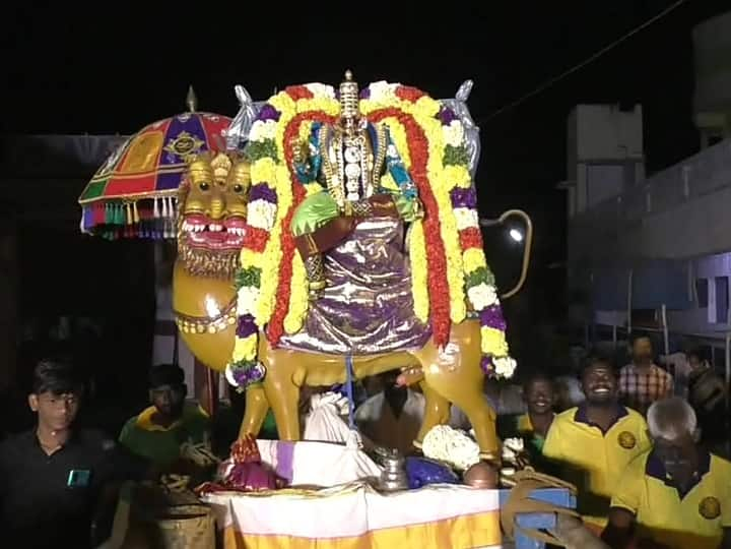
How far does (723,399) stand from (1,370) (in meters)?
4.89

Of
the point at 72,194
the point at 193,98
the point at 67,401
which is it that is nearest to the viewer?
the point at 67,401

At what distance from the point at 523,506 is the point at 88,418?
7.62 ft

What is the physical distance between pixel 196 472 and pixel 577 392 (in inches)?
106

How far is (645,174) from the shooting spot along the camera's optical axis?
35.7ft

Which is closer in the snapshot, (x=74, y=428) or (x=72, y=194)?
(x=74, y=428)

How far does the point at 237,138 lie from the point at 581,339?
666cm

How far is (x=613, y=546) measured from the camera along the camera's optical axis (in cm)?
405

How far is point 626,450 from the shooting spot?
466cm

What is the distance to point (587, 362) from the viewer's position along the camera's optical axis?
5.19 metres

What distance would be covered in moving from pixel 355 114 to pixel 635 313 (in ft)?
17.7

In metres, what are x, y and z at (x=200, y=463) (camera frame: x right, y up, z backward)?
(-0.67, -0.77, -4.20)

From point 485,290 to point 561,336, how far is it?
6184 mm

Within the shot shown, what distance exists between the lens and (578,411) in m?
4.77

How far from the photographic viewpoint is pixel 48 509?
331cm

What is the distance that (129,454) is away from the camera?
356 cm

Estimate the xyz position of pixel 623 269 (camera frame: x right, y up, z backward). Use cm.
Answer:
(238, 4, -945)

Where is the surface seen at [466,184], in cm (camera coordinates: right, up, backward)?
(41, 36, -416)

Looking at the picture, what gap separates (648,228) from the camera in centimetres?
934

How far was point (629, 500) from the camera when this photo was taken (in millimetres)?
4062

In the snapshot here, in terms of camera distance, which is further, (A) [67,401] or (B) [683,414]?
(B) [683,414]

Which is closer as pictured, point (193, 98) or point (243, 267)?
point (243, 267)

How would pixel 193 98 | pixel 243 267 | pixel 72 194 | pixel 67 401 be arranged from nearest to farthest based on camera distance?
pixel 67 401 < pixel 243 267 < pixel 193 98 < pixel 72 194
